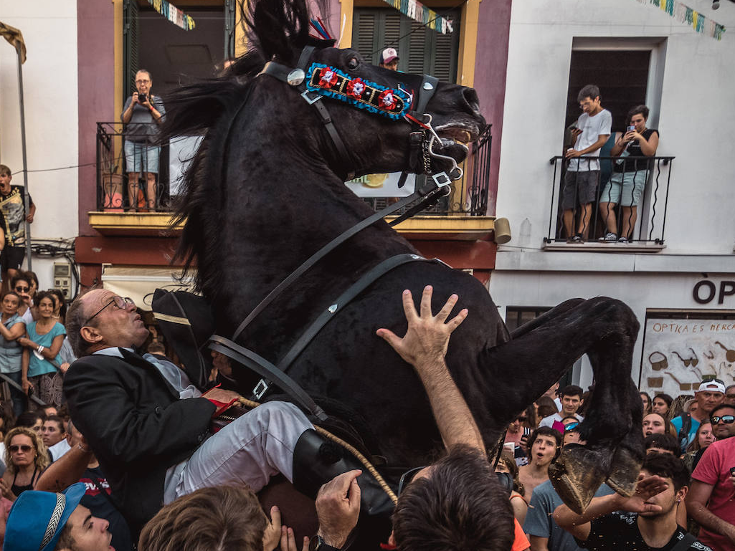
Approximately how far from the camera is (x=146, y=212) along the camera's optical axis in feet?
34.6

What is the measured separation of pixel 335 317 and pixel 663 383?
30.8 feet

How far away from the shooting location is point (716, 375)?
10.5 metres

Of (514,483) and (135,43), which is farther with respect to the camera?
(135,43)

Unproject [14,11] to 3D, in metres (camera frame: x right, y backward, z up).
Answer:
(-5.33, -10.72, 4.01)

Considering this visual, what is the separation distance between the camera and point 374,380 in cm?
241

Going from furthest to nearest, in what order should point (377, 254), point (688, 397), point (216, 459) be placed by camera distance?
point (688, 397) → point (377, 254) → point (216, 459)

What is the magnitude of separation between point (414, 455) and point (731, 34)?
1009 cm

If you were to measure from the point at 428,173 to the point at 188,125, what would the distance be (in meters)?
0.98

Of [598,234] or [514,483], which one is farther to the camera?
[598,234]

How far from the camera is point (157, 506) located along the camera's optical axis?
2.33 meters

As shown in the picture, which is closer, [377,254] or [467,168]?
[377,254]

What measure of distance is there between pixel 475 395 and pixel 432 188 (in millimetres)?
801

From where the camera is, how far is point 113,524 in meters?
2.75

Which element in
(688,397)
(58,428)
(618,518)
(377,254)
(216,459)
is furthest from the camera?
(688,397)

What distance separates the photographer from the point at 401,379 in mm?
2389

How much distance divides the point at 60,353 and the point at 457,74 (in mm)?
6818

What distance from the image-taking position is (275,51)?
2742 mm

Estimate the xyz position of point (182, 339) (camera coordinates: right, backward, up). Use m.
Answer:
(-0.67, -2.57, -0.23)

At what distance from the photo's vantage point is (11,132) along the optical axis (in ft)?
35.8

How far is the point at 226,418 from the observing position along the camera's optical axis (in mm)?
2397

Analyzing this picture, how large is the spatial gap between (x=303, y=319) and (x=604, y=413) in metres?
1.20

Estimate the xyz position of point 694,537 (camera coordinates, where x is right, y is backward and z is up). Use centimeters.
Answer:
(162, -345, -130)
